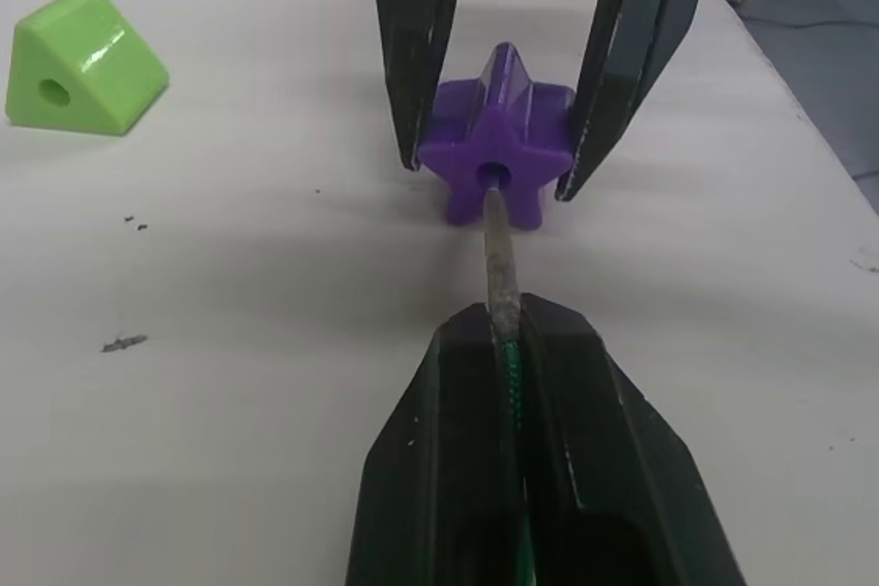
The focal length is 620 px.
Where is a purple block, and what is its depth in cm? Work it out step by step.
Pixel: (499, 131)
Edges: (427, 130), (569, 140)
Span in pixels = √((569 − 427)² + (140 − 130)²) = 142 px
Physical span ≈ 2.9 cm
Depth = focal length × physical span ÷ span in pixels = 620 × 2.9 ÷ 142 = 12.7 cm
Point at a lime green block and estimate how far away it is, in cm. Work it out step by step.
Pixel: (83, 74)
Edges: (14, 122), (133, 28)
Span in pixels = √((133 − 14)² + (122 − 28)²) = 152 px
Physical span ≈ 4.0 cm
Depth = focal length × physical span ÷ span in pixels = 620 × 4.0 ÷ 152 = 16.3 cm
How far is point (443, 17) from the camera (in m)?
0.12
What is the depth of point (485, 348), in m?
0.08
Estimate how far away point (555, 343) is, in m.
0.08
